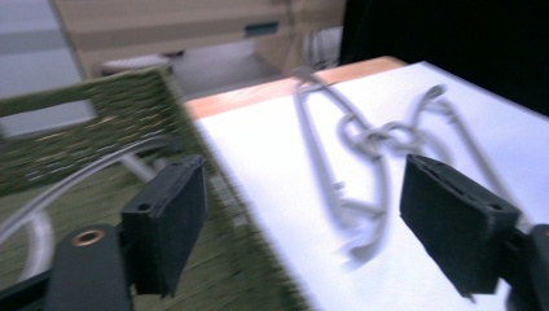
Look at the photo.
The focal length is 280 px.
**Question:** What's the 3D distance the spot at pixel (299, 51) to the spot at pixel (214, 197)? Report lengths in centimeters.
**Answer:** 170.4 cm

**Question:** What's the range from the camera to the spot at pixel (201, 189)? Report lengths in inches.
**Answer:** 3.8 in

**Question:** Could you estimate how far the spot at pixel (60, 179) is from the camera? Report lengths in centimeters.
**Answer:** 32.9 cm

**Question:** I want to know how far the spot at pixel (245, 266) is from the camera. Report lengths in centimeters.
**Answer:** 22.2 cm

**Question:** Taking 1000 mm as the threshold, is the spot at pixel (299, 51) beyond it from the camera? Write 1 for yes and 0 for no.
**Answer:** 1

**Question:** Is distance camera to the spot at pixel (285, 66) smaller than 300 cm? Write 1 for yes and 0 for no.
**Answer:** 1

